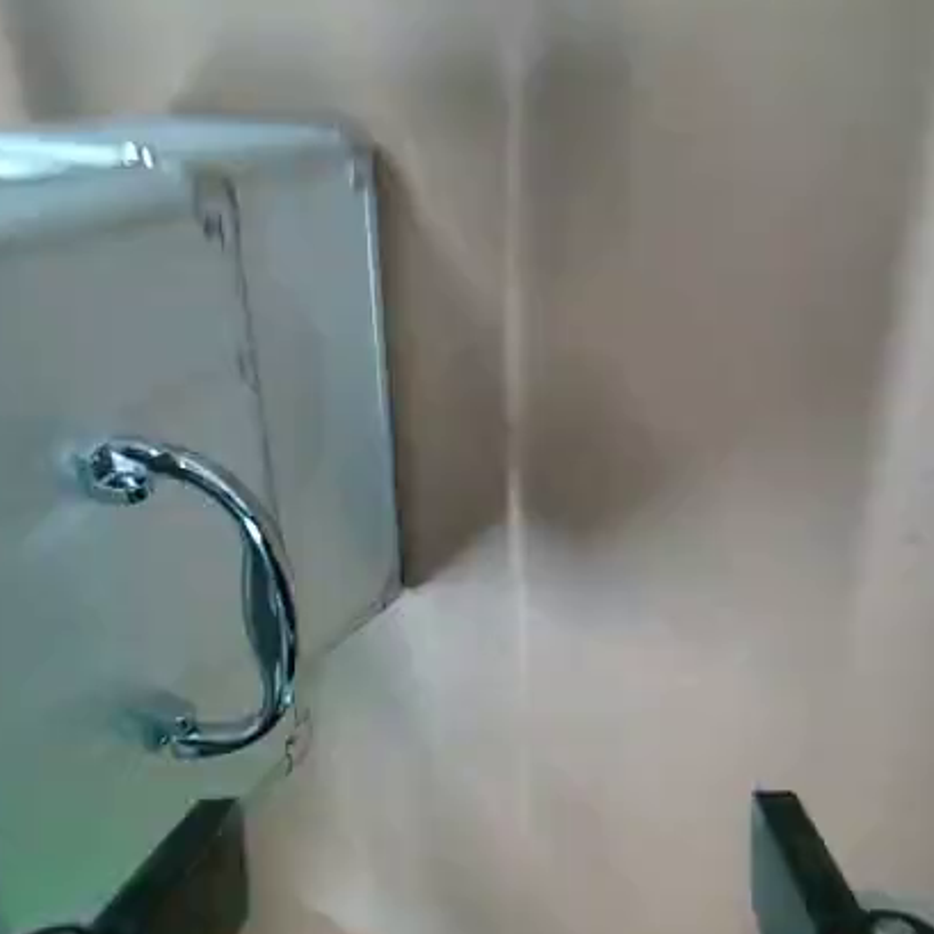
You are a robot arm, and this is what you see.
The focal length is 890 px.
Along the approach direction, how far is the shiny curved metal handle seen at (122, 467) past the fingertips, in m?
Answer: Roughly 0.131 m.
In end-effector terms, how much left/right and up/down until the tool tip points at the shiny curved metal handle seen at (122, 467), in m?
Answer: Left by 0.129 m, up by 0.048 m.
